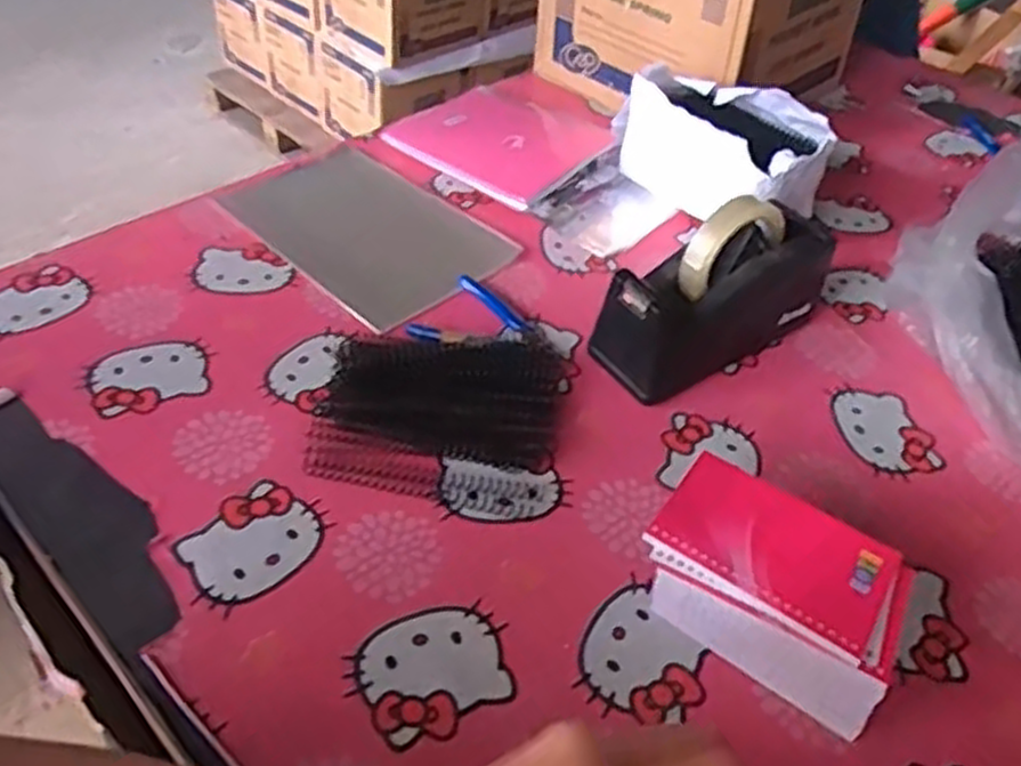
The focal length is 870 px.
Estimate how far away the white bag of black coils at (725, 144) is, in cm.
87.6
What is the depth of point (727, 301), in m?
0.659
